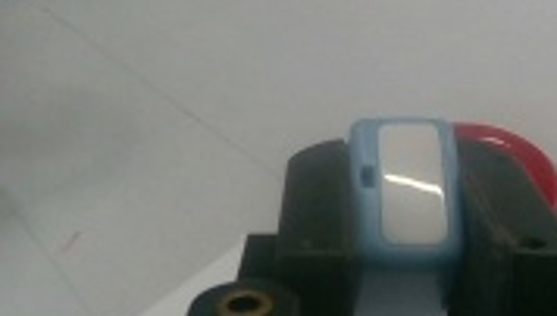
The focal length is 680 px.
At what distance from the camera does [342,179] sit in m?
0.091

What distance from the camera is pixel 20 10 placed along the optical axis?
1.594 feet

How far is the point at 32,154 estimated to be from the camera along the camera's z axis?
1.131ft

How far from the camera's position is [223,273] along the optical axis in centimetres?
25.5

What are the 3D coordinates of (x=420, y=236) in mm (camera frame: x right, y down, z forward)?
(18, 10, 85)

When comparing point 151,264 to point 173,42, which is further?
point 173,42

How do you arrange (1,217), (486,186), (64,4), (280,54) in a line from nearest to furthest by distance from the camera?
(486,186), (1,217), (280,54), (64,4)

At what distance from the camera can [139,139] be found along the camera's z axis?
33.7cm

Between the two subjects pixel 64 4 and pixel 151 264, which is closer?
pixel 151 264

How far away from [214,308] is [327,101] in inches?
10.29

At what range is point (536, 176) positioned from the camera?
23.7cm

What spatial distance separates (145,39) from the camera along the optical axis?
41.7 cm

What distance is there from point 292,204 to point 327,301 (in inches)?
0.58

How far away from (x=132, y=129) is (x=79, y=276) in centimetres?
9.4

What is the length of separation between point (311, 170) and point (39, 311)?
0.657 feet

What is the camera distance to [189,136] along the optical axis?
329 mm

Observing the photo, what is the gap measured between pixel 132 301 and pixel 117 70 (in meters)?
0.178

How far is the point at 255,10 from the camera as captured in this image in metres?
0.414

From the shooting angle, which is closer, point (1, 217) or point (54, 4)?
point (1, 217)

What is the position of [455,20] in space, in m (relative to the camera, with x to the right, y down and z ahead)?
(0.096, -0.074, 0.360)

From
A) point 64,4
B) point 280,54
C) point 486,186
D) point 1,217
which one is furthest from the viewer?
point 64,4

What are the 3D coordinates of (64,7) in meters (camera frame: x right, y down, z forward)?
(-0.144, -0.102, 0.474)

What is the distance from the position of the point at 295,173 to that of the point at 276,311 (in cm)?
2.8
